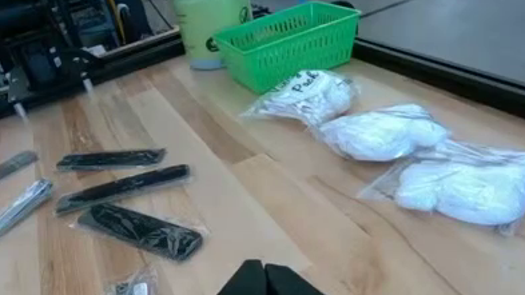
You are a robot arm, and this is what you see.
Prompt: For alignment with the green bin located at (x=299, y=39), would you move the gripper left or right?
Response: Right for the green bin located at (x=299, y=39).

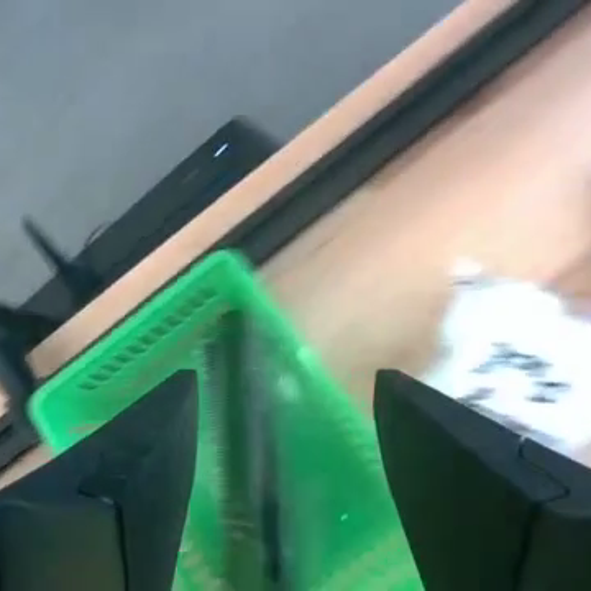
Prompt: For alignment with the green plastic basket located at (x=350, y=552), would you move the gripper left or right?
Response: Right for the green plastic basket located at (x=350, y=552).

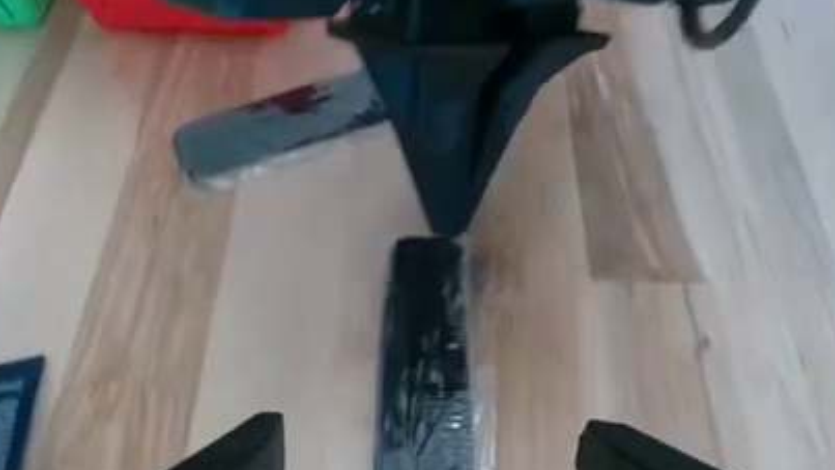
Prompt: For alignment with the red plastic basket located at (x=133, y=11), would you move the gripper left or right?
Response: Left for the red plastic basket located at (x=133, y=11).

